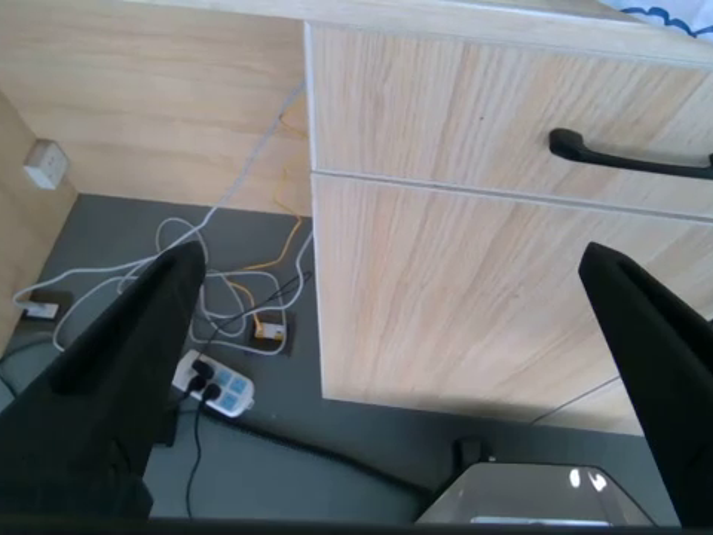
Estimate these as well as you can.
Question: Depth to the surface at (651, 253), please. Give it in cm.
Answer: 42.6

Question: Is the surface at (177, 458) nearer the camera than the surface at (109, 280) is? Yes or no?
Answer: Yes.

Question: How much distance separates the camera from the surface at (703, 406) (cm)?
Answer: 8.3

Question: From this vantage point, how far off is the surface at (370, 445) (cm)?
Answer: 97.4

